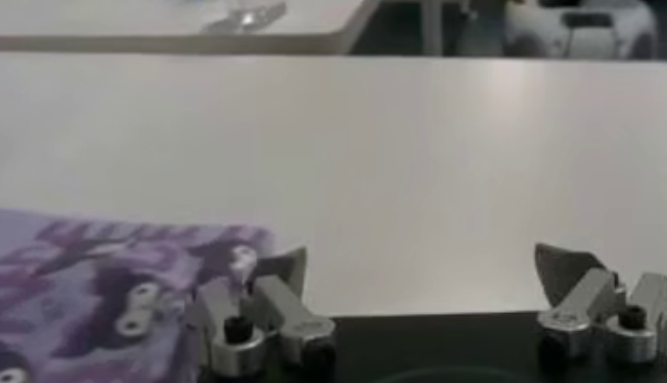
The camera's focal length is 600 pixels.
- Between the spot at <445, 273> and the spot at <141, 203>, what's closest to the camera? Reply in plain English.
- It looks like the spot at <445, 273> is nearer.
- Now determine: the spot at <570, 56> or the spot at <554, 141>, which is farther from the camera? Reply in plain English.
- The spot at <570, 56>, by depth.
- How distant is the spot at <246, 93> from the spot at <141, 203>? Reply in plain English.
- Best guess: 6.6 inches.
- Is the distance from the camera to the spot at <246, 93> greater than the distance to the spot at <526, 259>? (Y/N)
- Y
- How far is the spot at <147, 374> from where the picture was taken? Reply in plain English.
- It's roughly 11.9 inches from the lens.
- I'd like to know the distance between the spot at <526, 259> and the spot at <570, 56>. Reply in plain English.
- I'd say 75.8 inches.
